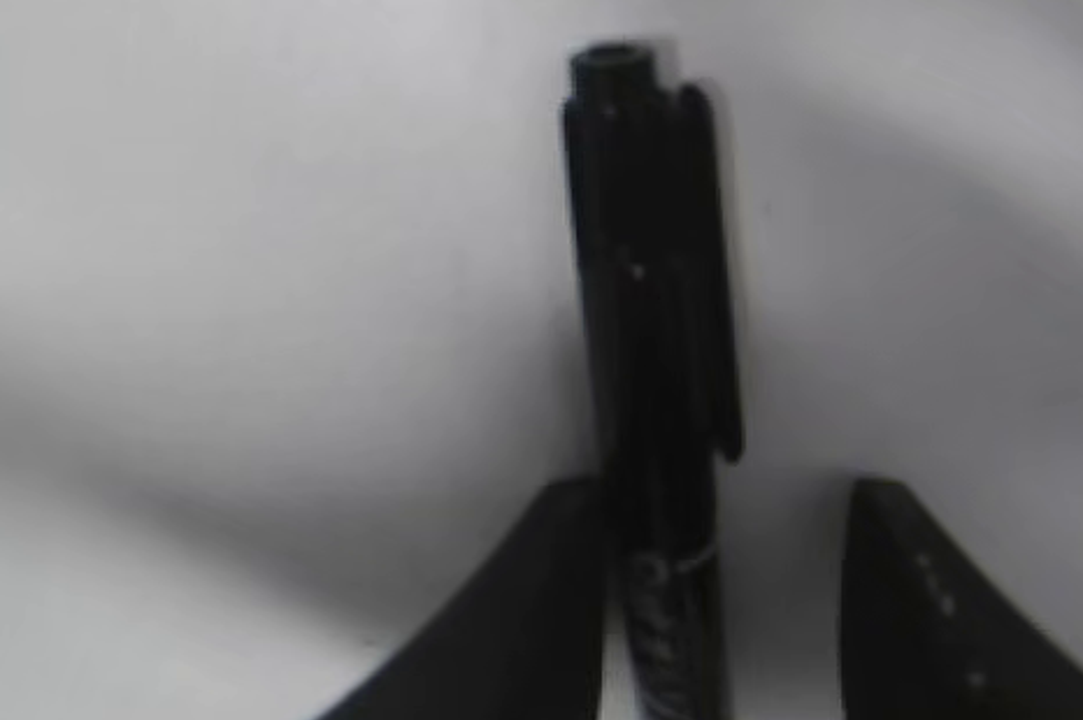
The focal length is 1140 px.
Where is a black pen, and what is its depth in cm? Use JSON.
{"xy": [637, 138], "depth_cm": 9.5}
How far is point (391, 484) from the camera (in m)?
0.116
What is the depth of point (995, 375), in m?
0.117
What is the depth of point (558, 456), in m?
0.116
